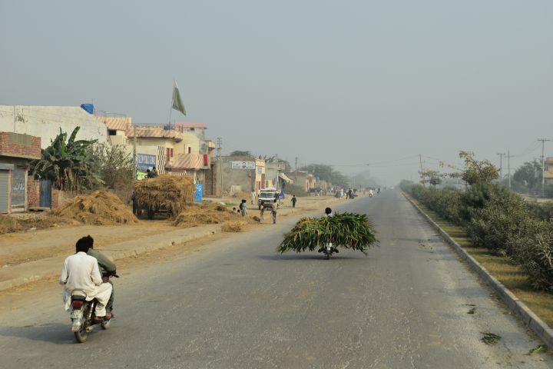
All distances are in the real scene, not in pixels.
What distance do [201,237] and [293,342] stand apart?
19.6m

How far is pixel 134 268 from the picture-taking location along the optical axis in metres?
16.0

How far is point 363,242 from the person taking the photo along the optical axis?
56.0 feet

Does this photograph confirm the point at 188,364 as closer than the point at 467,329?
Yes

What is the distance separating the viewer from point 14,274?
14.0 metres

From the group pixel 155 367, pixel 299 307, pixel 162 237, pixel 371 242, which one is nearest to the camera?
pixel 155 367

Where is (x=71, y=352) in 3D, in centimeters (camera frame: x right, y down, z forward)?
(-234, 191, 725)

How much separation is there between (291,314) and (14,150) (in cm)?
2859

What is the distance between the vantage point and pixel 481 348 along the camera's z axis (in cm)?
752

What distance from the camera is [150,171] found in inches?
1503

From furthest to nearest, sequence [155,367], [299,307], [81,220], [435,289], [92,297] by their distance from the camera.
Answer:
[81,220] > [435,289] > [299,307] > [92,297] > [155,367]

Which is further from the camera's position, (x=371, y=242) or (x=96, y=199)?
(x=96, y=199)

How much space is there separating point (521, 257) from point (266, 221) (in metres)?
27.4

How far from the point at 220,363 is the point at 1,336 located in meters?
3.25

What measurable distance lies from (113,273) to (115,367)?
89.7 inches

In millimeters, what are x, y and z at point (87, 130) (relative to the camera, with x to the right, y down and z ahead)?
(-16338, -4673, 54875)

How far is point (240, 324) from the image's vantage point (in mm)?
8711

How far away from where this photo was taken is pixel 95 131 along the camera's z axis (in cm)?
5591

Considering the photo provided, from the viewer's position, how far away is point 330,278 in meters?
13.5

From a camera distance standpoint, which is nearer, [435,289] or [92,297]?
[92,297]

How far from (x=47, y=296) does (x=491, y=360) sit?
8065mm

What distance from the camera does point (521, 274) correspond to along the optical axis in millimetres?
14141

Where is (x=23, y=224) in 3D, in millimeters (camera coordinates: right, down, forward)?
(-11212, 1786, 28172)
